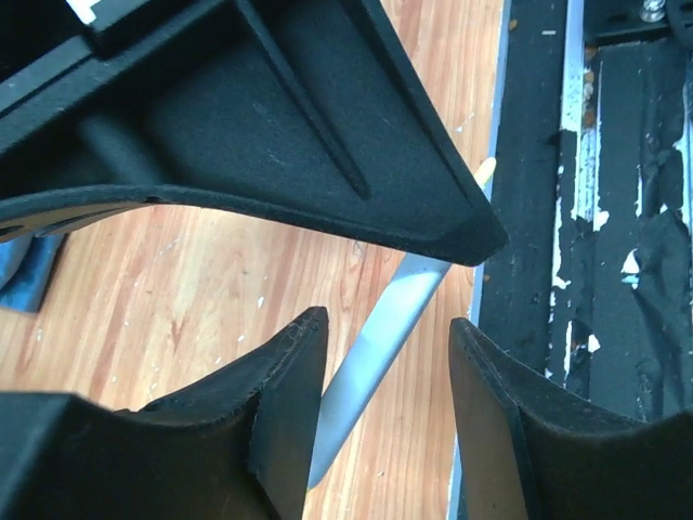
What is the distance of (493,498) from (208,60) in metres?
0.103

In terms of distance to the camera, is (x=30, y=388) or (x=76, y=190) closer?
(x=76, y=190)

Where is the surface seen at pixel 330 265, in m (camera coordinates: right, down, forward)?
(-0.009, 0.004, 0.290)

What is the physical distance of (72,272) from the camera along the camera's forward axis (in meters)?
0.407

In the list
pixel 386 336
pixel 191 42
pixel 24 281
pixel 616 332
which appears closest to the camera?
pixel 191 42

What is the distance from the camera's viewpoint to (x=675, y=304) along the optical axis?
19.5 cm

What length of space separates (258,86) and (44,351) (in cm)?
37.6

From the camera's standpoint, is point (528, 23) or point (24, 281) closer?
point (528, 23)

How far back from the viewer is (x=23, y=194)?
4.07 inches

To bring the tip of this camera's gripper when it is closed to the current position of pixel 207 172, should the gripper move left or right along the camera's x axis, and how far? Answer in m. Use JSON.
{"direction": "left", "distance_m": 0.044}

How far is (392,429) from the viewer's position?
24.1cm

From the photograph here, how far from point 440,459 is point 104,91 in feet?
0.678

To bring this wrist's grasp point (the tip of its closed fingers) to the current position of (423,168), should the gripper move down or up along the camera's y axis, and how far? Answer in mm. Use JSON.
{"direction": "up", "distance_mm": 42}

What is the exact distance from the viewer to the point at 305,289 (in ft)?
0.963

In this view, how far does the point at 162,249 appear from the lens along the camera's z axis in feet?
1.198

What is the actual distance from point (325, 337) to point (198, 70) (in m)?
0.078

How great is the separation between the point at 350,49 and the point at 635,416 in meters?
0.191

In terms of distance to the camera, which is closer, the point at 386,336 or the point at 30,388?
the point at 386,336

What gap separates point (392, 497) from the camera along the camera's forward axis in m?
0.230

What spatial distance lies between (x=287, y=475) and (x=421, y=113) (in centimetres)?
8.2

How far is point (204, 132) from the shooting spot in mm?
106

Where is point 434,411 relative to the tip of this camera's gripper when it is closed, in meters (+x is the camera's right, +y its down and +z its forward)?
(0.031, 0.057, 0.085)

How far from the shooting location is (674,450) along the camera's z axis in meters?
0.034

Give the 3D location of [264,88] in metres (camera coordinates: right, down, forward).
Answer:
(-0.018, -0.038, 0.105)

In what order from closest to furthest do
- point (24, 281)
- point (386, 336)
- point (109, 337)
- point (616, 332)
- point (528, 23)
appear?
point (386, 336) < point (616, 332) < point (528, 23) < point (109, 337) < point (24, 281)

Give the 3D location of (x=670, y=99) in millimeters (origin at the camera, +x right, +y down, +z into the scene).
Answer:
(166, -83, 224)

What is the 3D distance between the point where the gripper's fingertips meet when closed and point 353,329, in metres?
0.123
